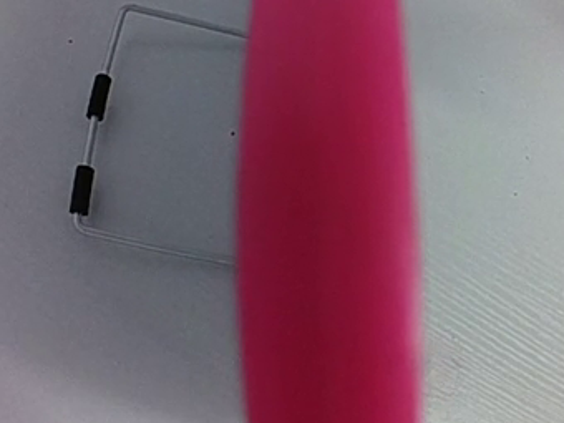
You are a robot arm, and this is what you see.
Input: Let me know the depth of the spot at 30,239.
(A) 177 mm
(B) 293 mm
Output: (B) 293 mm
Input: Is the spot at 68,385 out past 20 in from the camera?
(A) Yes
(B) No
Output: (B) No
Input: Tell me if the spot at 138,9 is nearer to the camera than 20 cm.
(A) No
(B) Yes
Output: (A) No
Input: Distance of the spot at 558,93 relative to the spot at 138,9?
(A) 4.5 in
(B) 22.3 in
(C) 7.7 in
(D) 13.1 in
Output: (D) 13.1 in
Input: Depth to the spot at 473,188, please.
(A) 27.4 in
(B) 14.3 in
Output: (B) 14.3 in
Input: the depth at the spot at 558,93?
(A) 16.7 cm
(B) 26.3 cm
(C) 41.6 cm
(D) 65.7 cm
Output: (C) 41.6 cm
